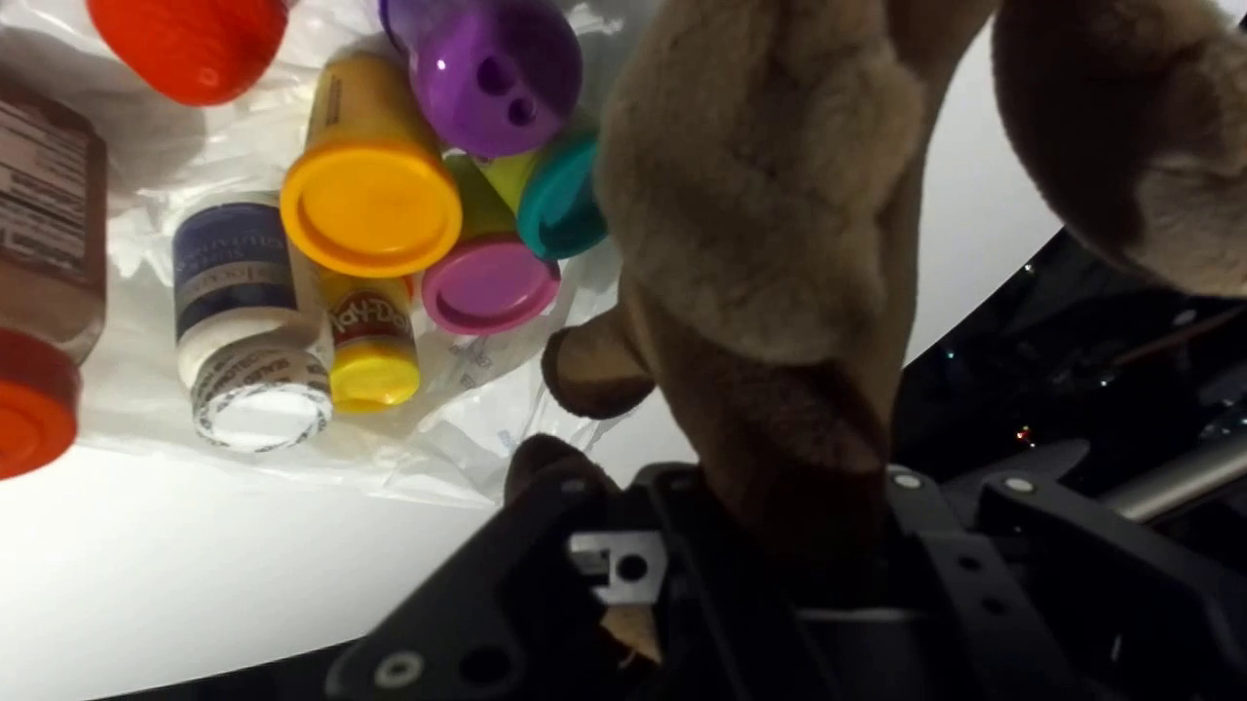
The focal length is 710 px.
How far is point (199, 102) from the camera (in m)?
0.181
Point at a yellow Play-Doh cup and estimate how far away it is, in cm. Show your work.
Pixel: (370, 196)
Opposite edges: (320, 81), (398, 276)
Size in the image = sqrt((398 - 320)^2 + (276 - 81)^2) = 210 px
Physical size: about 6.3 cm
Distance = focal length * physical size / size in the image = 710 * 6.3 / 210 = 21.3 cm
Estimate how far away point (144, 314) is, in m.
0.253
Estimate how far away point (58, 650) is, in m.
0.493
